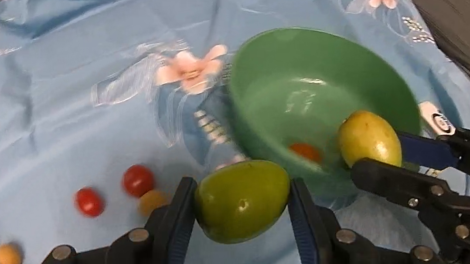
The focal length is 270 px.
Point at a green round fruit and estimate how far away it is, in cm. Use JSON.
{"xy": [240, 203], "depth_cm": 9.7}
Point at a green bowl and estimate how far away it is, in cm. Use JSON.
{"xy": [288, 77], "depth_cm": 33.8}
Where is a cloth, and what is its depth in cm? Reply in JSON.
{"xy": [70, 94], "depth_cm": 26.8}
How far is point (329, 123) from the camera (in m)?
0.315
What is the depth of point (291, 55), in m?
0.325
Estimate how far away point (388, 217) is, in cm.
23.8
